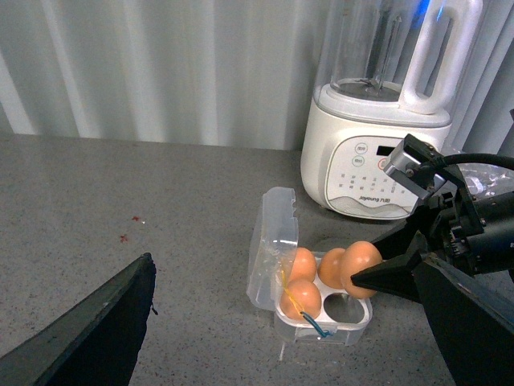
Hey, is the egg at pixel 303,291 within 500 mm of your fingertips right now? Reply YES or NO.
YES.
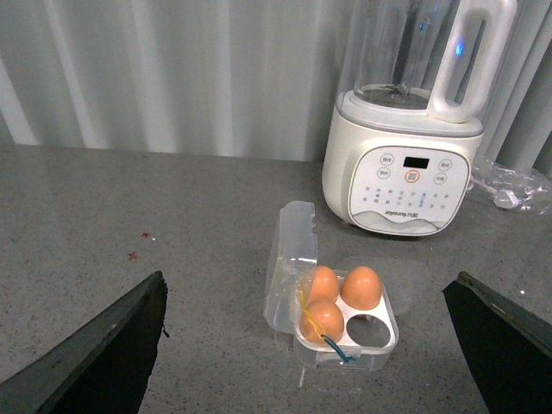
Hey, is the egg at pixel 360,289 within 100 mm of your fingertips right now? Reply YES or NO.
NO.
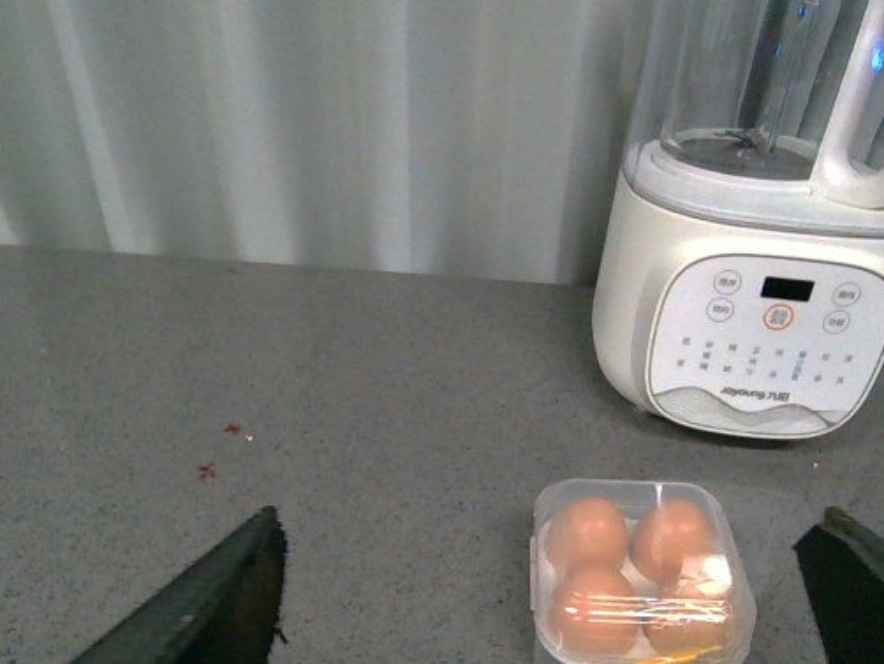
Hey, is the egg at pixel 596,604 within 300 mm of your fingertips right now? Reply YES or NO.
YES.
